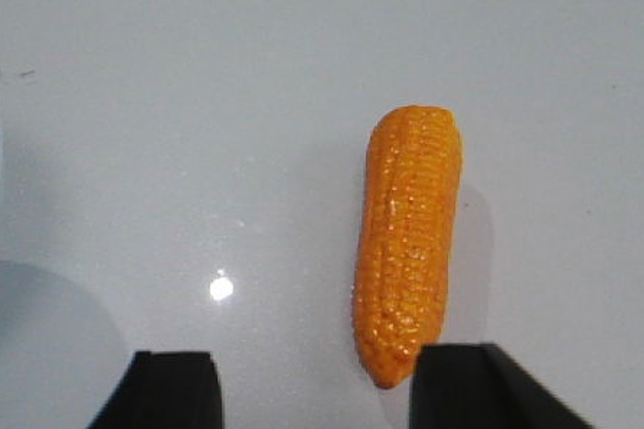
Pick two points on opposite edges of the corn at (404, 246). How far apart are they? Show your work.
True size ≈ 3.7 cm
Edge pixels: (359, 242), (448, 251)
Size in the image = √((448 - 359)² + (251 - 242)²) = 89 px
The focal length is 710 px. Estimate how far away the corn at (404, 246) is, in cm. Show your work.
Distance = focal length · true size / size in the image = 710 · 3.7 / 89 = 29.5 cm
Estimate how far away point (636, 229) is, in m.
0.326
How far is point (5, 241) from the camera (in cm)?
37.3
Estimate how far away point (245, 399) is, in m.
0.305
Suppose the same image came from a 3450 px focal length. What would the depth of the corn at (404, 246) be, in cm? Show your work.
Distance = focal length · true size / size in the image = 3450 · 3.7 / 89 = 143.4 cm
